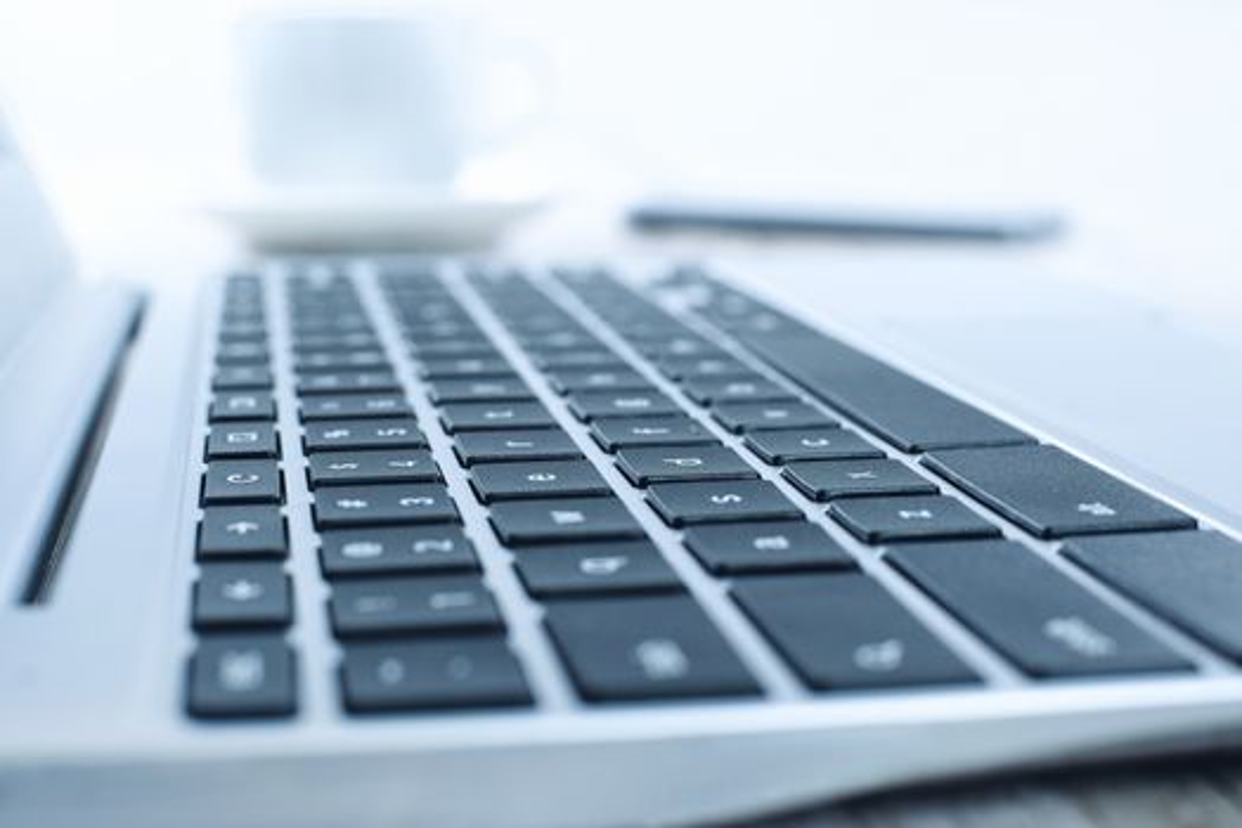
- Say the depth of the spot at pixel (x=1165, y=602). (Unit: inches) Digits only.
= 8.8
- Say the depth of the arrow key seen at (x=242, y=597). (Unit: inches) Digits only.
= 8.5
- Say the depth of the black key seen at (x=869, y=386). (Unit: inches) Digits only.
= 12.3
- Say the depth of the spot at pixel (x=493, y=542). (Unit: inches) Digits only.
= 9.3
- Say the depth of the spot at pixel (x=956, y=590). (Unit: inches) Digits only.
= 8.8
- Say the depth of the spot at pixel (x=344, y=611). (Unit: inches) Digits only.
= 8.4
